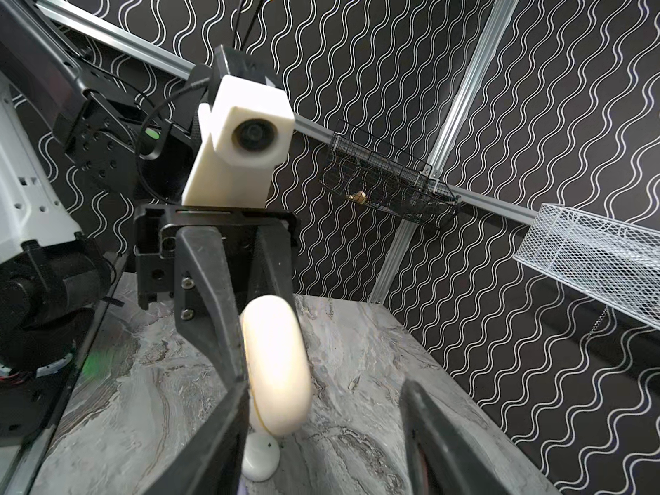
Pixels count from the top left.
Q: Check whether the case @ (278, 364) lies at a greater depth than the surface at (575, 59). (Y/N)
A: N.
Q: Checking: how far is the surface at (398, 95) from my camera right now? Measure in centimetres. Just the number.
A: 72.1
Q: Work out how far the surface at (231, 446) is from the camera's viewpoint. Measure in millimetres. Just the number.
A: 77
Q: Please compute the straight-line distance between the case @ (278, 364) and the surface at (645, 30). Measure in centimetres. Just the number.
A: 86.9
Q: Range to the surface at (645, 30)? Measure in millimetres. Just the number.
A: 531
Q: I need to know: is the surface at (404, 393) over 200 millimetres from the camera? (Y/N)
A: N.
